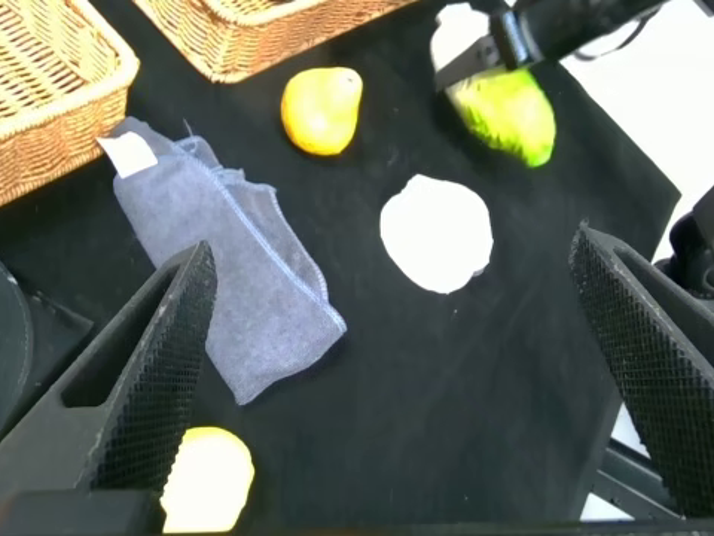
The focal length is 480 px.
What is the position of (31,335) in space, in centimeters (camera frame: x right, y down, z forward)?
(-17.2, 3.6, 25.1)

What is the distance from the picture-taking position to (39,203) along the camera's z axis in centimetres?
30.4

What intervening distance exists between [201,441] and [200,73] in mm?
307

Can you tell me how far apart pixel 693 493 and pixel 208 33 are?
0.415m

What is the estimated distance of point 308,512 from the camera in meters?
0.297

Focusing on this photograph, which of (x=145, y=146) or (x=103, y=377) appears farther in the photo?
(x=145, y=146)

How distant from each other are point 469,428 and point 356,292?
139 millimetres

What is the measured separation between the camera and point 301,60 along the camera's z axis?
47.8 centimetres

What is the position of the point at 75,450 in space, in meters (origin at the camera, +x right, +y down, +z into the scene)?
(-0.037, 0.024, 0.062)

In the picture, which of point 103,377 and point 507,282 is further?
point 507,282

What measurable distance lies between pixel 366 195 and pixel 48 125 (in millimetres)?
249

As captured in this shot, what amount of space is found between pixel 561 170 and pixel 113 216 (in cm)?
51.5

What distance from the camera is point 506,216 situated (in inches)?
20.29

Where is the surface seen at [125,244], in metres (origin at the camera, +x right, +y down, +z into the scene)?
(-0.154, -0.015, 0.317)

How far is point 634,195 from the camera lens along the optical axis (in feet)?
2.166

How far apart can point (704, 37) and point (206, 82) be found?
0.660 metres

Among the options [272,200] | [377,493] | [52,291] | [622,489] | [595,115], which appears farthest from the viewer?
[595,115]

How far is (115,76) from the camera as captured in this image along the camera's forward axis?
0.292 metres

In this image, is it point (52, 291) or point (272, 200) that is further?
point (272, 200)

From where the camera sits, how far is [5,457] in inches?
2.44

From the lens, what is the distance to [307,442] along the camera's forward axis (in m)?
0.315

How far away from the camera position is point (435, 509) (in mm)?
337

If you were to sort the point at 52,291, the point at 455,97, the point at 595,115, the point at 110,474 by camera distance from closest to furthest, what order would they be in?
the point at 110,474
the point at 52,291
the point at 455,97
the point at 595,115
